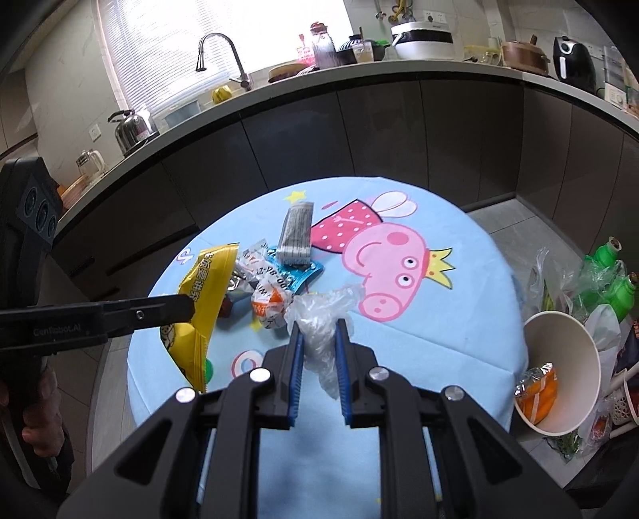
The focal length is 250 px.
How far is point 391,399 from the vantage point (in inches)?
2.61

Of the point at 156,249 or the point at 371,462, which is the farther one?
the point at 156,249

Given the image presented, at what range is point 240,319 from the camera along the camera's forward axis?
0.951 ft

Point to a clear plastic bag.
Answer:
(320, 319)

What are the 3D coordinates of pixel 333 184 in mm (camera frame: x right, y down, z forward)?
(26, -165, 475)

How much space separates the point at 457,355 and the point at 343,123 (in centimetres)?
84.1

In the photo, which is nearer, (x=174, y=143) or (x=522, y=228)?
(x=174, y=143)

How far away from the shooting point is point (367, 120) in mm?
780

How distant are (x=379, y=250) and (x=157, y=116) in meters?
1.526

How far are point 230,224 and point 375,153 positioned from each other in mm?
670

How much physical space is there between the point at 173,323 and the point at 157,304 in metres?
0.017

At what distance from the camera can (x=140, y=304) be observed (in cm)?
11.5

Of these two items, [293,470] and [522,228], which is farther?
[522,228]

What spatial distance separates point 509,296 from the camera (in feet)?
0.683

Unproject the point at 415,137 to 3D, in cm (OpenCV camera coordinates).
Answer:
(38.7, -52.4, 84.7)

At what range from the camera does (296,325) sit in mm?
116

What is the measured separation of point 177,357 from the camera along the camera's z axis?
125mm

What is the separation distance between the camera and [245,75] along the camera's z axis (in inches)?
36.99
